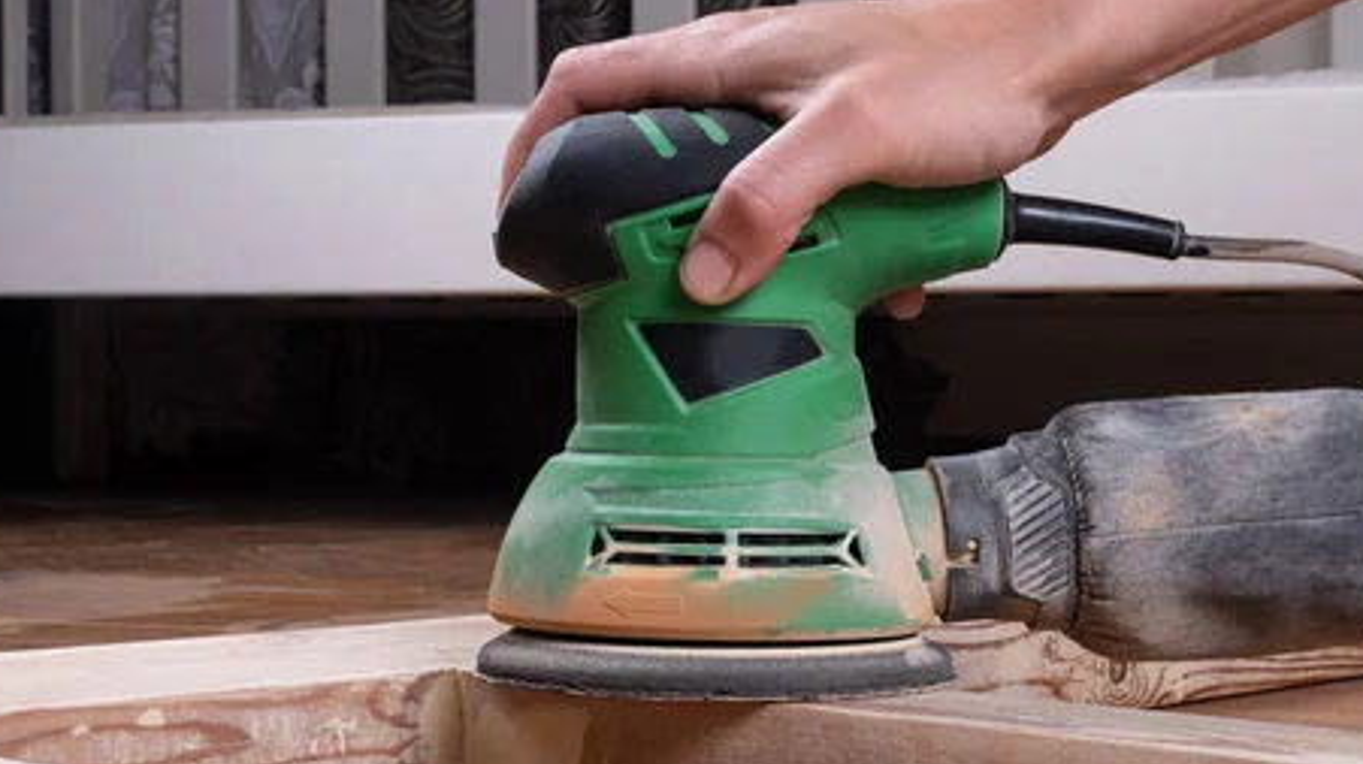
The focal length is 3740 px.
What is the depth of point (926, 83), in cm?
95.9
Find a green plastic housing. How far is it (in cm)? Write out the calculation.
Pixel: (738, 454)
Edge pixels: (593, 635), (986, 182)
Span in the image = √((986 - 593)² + (635 - 182)²) = 600 px
Actual span ≈ 15.9 cm
Depth = focal length · actual span / span in the image = 3740 · 15.9 / 600 = 99.1 cm
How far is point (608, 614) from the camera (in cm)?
99.1
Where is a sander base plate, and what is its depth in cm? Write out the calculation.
Pixel: (714, 665)
Edge pixels: (479, 665), (950, 671)
Span in the image = √((950 - 479)² + (671 - 665)²) = 471 px
Actual span ≈ 12.5 cm
Depth = focal length · actual span / span in the image = 3740 · 12.5 / 471 = 99.3 cm
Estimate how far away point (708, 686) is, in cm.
98.7
